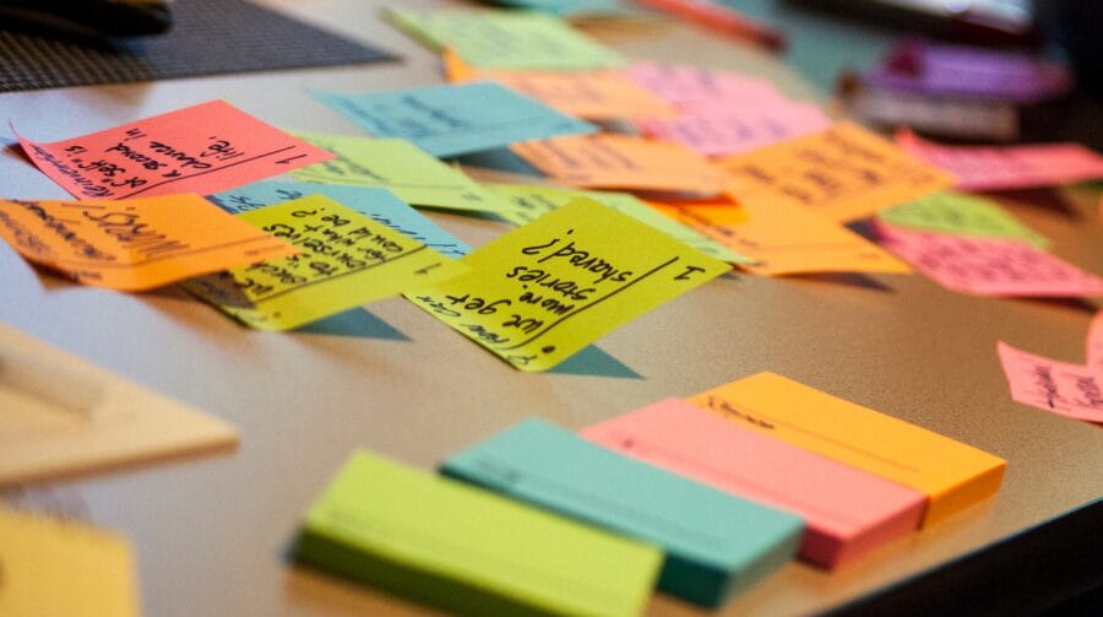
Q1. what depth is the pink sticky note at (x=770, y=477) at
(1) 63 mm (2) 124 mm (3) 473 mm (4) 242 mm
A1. 3

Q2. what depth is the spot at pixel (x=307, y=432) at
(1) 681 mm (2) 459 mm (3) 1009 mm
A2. 2

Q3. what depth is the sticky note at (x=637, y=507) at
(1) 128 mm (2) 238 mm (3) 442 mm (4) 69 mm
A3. 3

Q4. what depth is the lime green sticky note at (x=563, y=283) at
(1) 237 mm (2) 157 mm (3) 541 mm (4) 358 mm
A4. 3

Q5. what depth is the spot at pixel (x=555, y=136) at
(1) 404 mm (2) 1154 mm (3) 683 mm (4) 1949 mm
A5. 3

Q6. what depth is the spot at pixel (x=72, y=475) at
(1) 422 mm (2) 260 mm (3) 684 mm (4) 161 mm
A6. 1

